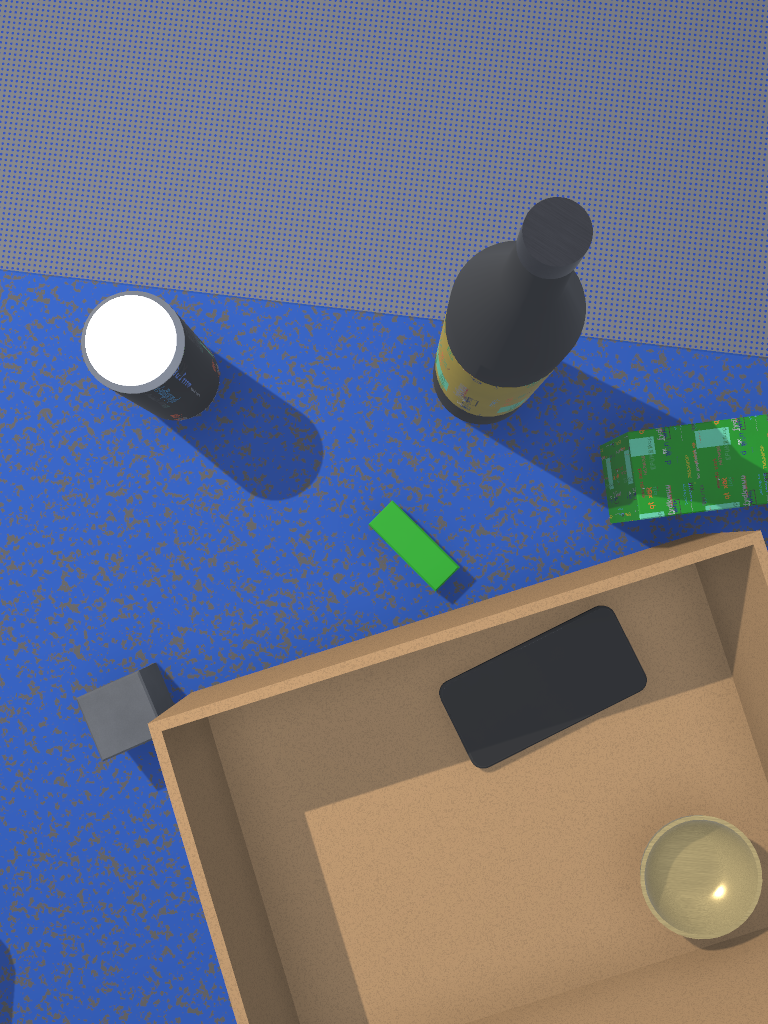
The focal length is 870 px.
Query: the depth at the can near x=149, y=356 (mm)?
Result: 548 mm
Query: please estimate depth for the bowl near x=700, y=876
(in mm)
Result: 644 mm
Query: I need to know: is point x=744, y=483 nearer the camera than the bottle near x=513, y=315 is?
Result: no
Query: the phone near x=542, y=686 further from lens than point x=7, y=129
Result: no
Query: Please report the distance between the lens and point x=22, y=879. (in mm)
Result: 654 mm
